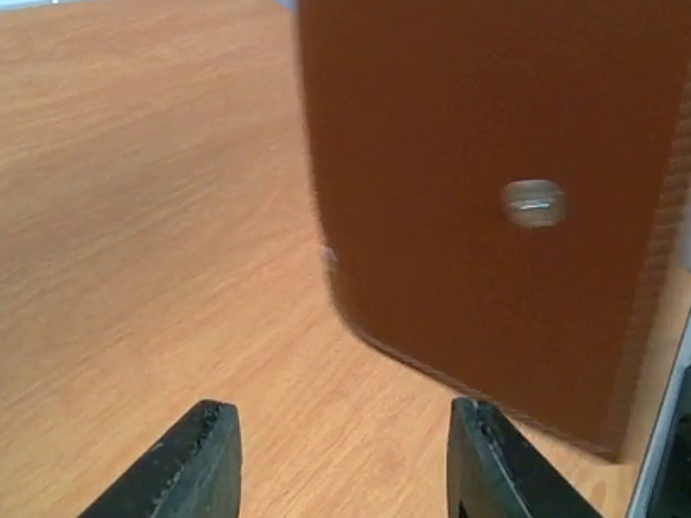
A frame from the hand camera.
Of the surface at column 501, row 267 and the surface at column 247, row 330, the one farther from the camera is the surface at column 247, row 330.
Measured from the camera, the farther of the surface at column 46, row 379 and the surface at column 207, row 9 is the surface at column 207, row 9.
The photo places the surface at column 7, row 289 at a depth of 42 cm.
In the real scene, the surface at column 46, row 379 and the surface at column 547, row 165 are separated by 35 cm, point to point.
